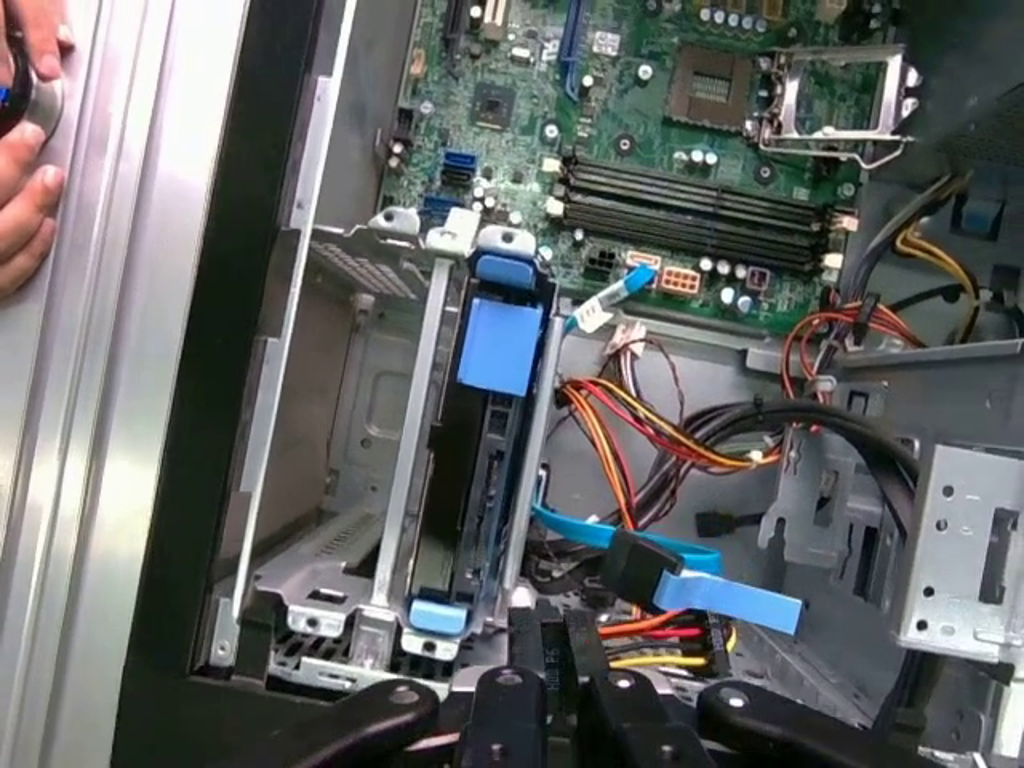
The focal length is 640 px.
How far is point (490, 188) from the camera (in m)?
0.33
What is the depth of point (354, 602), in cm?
20.3
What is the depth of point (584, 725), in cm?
11.1
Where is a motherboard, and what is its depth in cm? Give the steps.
Position in the image: (592, 124)
Opposite edges: (400, 105), (859, 174)
Apparent size = √((859 − 400)² + (174 − 105)²) = 464 px
Real size ≈ 24.2 cm
Distance = focal length × real size / apparent size = 640 × 24.2 / 464 = 33.4 cm
